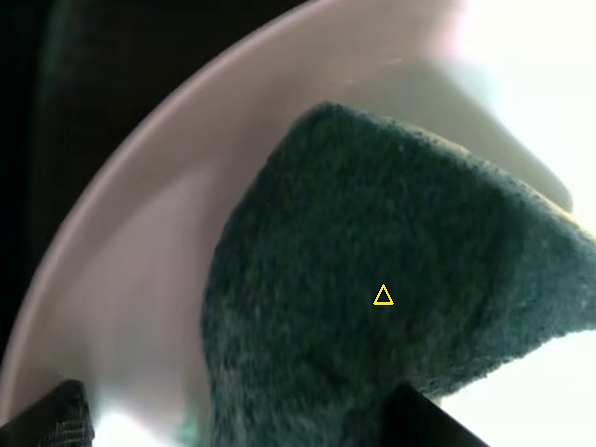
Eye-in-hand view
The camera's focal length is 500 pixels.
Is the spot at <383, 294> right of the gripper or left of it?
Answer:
right
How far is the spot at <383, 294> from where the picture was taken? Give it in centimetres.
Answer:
about 9.2 centimeters
